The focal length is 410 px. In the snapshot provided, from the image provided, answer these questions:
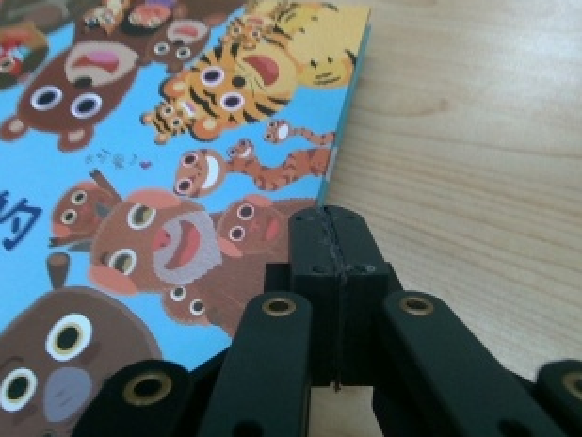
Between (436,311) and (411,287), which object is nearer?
(436,311)

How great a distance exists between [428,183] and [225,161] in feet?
0.226

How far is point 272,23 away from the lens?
0.174 metres

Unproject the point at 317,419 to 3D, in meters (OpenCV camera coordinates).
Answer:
(0.007, 0.053, 0.108)

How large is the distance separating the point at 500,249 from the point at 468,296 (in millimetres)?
19

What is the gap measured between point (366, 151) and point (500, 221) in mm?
50

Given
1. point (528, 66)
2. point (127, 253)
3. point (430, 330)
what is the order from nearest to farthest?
point (430, 330) → point (127, 253) → point (528, 66)

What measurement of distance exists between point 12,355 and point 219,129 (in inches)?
3.57

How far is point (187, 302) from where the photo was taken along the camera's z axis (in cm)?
10.2

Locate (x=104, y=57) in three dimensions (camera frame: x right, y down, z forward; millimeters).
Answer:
(-82, -71, 178)

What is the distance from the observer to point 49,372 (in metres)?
0.096

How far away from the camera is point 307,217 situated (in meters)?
0.096

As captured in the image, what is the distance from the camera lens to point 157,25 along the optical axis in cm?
18.4

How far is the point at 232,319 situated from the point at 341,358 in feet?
0.105

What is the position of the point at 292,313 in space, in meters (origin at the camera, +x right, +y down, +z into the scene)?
(0.000, 0.016, 0.068)

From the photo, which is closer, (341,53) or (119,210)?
(119,210)

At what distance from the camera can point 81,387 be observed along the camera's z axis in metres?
0.094

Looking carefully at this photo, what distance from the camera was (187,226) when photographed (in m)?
0.119

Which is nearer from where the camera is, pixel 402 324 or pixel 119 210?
pixel 402 324

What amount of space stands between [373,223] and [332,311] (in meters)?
0.064

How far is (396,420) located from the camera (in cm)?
6.7

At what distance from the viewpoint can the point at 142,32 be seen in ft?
0.600

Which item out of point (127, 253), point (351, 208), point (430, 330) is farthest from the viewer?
point (351, 208)
